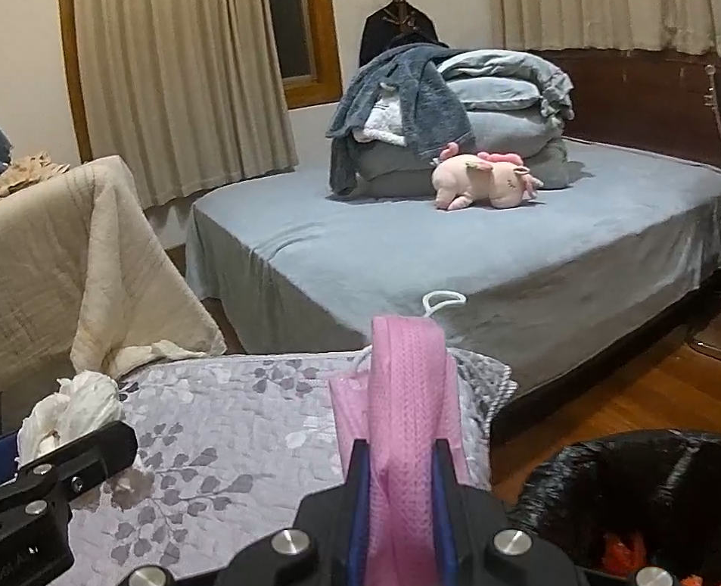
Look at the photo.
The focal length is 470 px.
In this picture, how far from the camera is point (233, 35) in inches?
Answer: 90.0 in
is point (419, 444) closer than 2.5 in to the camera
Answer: no
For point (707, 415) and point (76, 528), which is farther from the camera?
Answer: point (707, 415)
